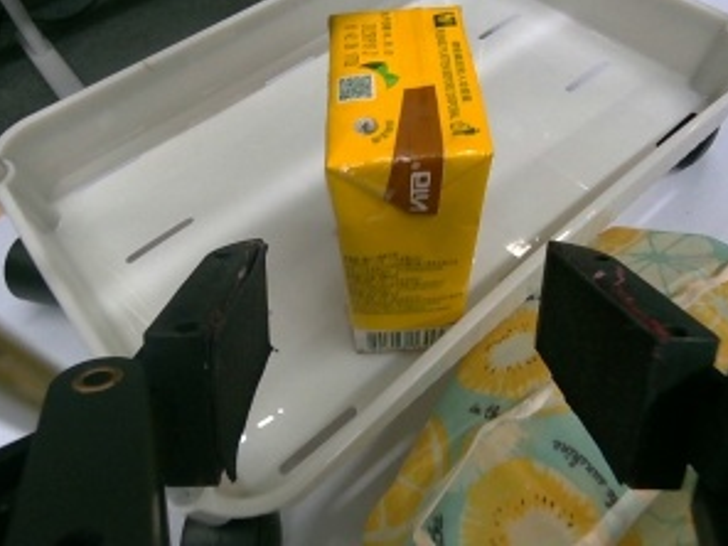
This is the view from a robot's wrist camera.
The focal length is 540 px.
Tell me how far into the scene the yellow juice carton sits, measured from the camera.
[A] 10 inches [B] 5 inches
B
distance from the yellow juice carton located at <409, 136> to the cloth located at <505, 480>?
[A] 9 inches [B] 2 inches [C] 5 inches [D] 19 inches
C
How far does the camera sit from the cloth?
[A] 2 inches [B] 3 inches [C] 7 inches [D] 1 inch
C
length the yellow juice carton please
[A] 5 inches [B] 3 inches [C] 8 inches [D] 2 inches
A
I'm wondering whether the yellow juice carton is less wide than 0.7 inches.
[A] No [B] Yes
A
